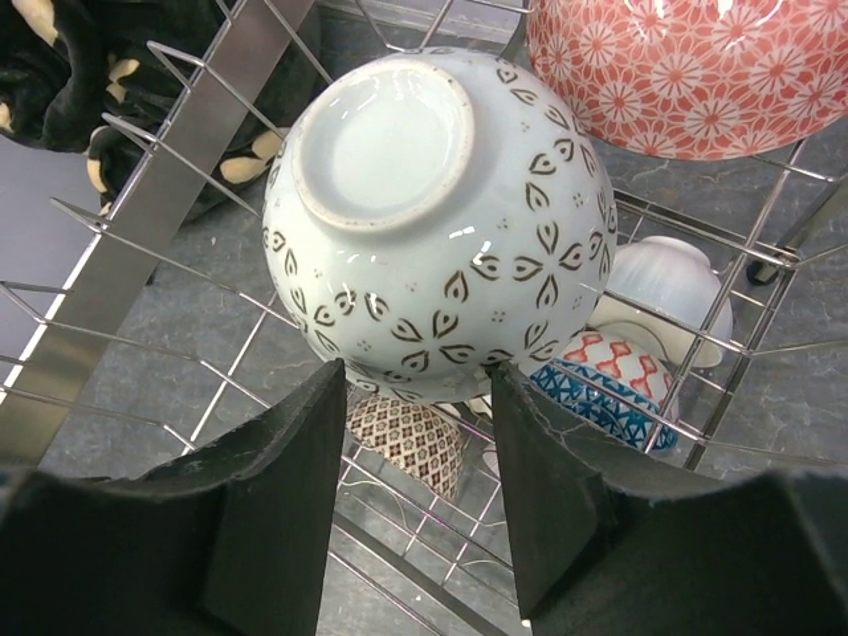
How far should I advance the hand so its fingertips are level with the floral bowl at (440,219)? Around 0.6 inches.
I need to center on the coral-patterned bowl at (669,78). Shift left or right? Right.
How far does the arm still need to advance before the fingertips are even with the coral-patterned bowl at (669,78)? Around 2.4 inches.
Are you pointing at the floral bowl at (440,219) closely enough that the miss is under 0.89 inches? No.
